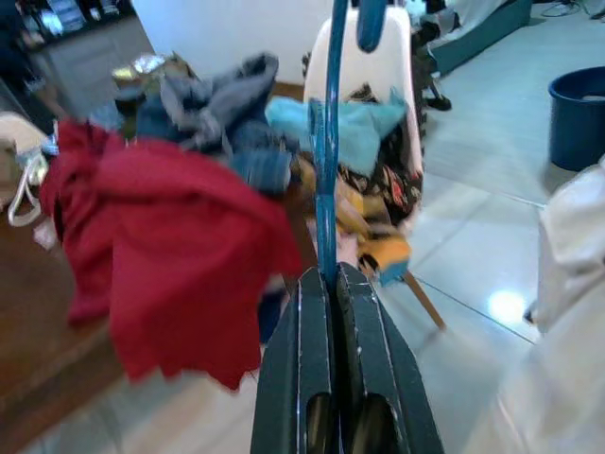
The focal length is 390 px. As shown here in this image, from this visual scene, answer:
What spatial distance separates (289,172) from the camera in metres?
0.45

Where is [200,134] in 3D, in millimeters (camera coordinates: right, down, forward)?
(-135, -115, 502)

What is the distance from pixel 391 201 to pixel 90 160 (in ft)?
1.56

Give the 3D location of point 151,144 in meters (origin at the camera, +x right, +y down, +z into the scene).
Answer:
(-0.187, -0.097, 0.472)

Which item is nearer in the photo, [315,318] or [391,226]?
[315,318]

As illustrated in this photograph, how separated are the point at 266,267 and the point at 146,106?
0.28 metres

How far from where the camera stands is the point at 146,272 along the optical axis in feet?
1.21

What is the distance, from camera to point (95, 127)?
566 millimetres

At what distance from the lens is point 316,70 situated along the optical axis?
2.932 ft

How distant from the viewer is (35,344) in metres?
0.37

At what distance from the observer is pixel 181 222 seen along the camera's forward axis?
1.311ft

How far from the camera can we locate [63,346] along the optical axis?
13.98 inches

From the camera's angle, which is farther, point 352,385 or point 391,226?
point 391,226

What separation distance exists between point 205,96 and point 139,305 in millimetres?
334

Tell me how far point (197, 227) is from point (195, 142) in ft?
0.49

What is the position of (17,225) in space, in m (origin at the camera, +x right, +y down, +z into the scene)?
(-0.452, 0.003, 0.607)

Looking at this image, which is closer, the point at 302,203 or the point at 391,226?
the point at 302,203

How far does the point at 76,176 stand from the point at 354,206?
411 millimetres

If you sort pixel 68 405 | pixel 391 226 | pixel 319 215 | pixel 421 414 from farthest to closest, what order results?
pixel 391 226 → pixel 68 405 → pixel 319 215 → pixel 421 414

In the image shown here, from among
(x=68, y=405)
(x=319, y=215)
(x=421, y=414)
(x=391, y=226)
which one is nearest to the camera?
(x=421, y=414)

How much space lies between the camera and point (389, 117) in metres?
0.73

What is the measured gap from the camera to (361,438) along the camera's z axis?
2.54 inches

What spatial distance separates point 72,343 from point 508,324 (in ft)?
3.32
